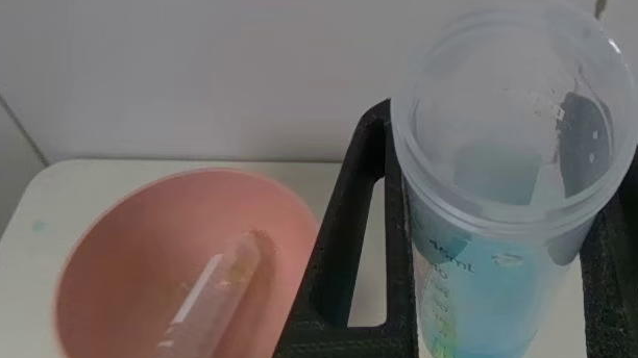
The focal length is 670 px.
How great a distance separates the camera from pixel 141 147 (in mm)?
537

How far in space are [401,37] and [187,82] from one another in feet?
0.497

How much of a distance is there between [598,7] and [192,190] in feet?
0.901

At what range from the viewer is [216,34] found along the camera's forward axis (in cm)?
42.8

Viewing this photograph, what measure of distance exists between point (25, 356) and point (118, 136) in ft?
0.524

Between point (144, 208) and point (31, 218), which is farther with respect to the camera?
point (31, 218)

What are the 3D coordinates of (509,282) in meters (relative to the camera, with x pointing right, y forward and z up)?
(0.031, 0.107, -0.017)

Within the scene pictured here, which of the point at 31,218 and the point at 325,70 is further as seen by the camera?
the point at 31,218

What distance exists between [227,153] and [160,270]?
0.355ft

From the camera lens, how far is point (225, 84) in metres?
0.465

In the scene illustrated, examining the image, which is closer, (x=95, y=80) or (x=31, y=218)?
(x=95, y=80)

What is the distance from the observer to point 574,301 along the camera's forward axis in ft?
1.407

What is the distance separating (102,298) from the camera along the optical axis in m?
0.430

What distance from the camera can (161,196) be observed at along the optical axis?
1.454 ft

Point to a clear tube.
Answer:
(206, 312)

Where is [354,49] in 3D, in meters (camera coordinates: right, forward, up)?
(0.024, 0.421, 0.081)

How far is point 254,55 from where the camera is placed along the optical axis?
1.440 feet

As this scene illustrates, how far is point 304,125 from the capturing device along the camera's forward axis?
1.606 feet
